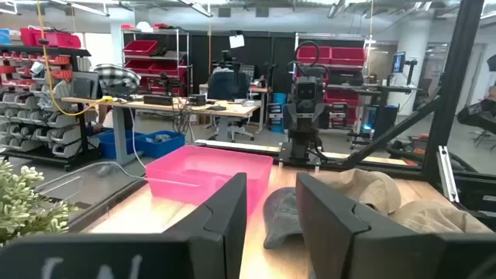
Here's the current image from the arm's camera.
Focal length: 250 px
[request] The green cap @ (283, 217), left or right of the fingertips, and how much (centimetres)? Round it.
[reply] right 5 centimetres
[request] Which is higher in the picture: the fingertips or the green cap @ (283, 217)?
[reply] the fingertips
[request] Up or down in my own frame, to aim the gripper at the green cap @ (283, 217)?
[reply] down
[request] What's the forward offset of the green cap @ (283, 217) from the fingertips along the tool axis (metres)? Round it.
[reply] about 0.28 metres
